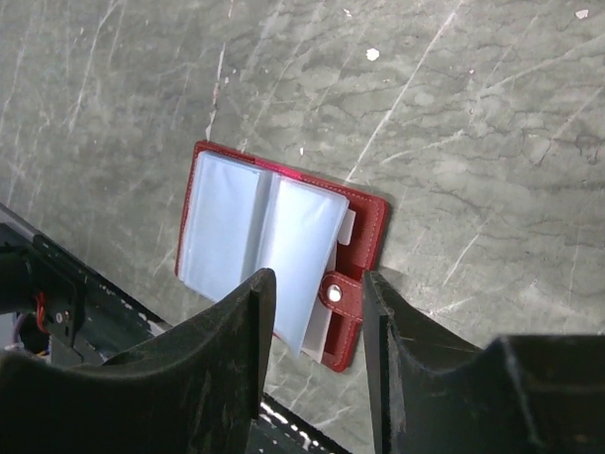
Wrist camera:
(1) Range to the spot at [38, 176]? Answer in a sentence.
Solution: The spot at [38, 176] appears at a camera distance of 47.7 cm.
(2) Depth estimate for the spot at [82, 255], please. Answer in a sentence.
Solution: The range from the camera to the spot at [82, 255] is 43.1 cm.
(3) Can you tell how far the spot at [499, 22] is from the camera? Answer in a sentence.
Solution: The depth of the spot at [499, 22] is 18.7 cm.
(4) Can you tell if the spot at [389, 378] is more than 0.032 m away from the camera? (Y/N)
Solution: Y
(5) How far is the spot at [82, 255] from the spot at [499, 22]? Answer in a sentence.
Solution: Between the spot at [82, 255] and the spot at [499, 22], the distance is 40.5 cm.
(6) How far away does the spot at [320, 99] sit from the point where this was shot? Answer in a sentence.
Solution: Measured from the camera, the spot at [320, 99] is 25.0 cm away.
